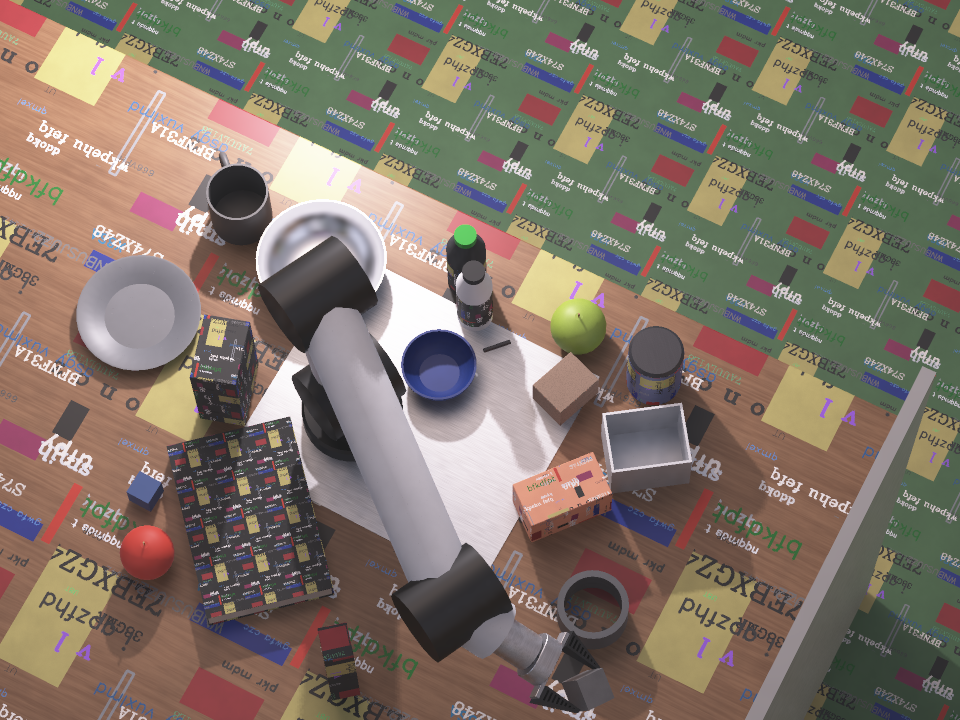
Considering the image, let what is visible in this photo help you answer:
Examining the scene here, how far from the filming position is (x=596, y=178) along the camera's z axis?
17.858 feet

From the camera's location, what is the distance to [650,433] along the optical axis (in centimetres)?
445.6

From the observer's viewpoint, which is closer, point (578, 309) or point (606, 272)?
point (578, 309)

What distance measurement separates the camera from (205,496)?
4.40 m

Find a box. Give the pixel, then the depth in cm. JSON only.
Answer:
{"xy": [224, 370], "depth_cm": 433.6}

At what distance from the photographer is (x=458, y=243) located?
4.39 metres

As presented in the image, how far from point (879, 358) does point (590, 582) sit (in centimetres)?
112.1

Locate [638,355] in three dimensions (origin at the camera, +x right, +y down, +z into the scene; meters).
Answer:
(0.210, -0.006, 4.383)

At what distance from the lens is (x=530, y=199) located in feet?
17.82

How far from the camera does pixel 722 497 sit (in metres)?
4.42

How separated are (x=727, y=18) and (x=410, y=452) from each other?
1662 millimetres

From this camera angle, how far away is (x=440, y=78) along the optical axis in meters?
5.51

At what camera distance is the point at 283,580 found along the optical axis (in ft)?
14.29

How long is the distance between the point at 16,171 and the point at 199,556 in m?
0.64

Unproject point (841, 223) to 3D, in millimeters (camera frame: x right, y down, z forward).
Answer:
(590, -223, 5408)

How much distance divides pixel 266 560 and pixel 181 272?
0.44 meters

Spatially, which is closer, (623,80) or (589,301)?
(589,301)
